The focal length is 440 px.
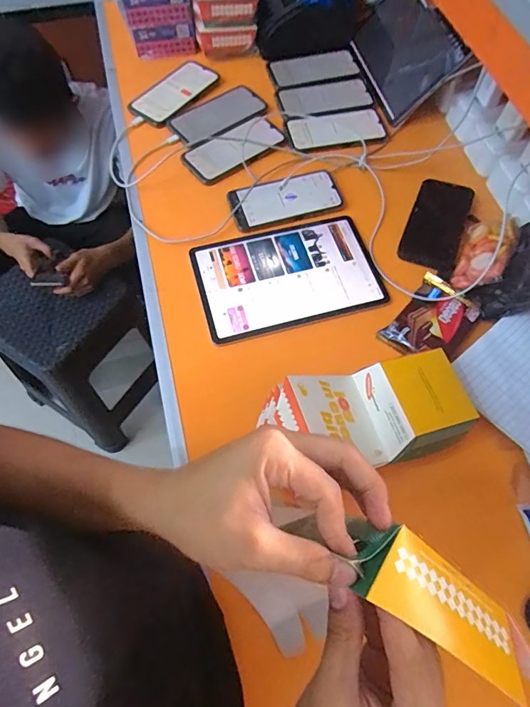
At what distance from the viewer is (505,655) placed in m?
0.240

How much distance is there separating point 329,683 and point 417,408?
299 mm

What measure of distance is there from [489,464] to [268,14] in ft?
2.723

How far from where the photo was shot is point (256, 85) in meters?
0.792

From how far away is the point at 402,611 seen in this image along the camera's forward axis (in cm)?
22.4

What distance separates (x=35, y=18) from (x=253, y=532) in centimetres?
117.2

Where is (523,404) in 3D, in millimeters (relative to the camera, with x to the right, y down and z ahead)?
(304, 60, 522)

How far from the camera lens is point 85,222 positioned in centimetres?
131.7

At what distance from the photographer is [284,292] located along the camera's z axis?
24.15 inches

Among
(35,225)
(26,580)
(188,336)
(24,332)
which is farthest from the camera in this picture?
(35,225)

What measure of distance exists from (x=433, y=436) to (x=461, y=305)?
0.207 m

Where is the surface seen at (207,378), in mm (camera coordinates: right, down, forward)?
(-79, 34, 609)

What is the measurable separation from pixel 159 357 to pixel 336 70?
617mm

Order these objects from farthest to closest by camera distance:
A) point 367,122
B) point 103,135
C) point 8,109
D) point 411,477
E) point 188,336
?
point 103,135
point 8,109
point 367,122
point 188,336
point 411,477

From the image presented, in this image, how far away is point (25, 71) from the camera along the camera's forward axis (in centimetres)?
81.7

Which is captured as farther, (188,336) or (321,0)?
(321,0)

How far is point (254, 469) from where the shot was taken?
0.789ft

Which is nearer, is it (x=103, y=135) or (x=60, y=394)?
(x=60, y=394)

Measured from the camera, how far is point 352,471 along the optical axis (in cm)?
25.9

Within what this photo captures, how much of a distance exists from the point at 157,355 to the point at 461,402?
1.241ft

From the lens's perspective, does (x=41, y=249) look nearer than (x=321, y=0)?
No

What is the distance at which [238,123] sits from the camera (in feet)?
2.471

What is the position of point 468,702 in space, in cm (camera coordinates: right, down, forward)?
(19.6, 33.5, 42.6)
